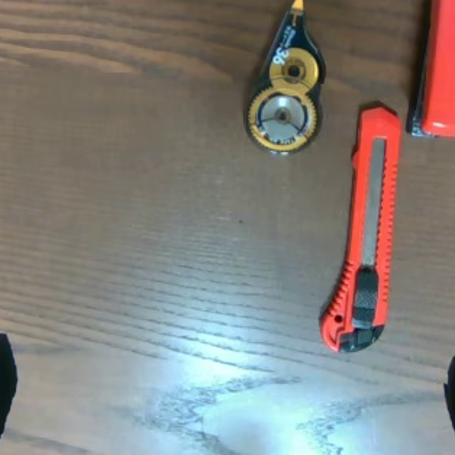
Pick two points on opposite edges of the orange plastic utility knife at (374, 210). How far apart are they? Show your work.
Real span: about 14.6 cm
Edge pixels: (347, 351), (393, 114)
Apparent span = sqrt((393 - 347)^2 + (351 - 114)^2) = 241 px
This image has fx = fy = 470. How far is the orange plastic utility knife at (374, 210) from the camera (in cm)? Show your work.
Distance from the camera = focal length * real span / apparent span = 470 * 14.6 / 241 = 28.5 cm
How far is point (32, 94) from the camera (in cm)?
30.9
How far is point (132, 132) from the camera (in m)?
0.303
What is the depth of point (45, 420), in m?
0.310
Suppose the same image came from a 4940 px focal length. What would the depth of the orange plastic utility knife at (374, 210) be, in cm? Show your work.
Distance from the camera = focal length * real span / apparent span = 4940 * 14.6 / 241 = 299.3 cm
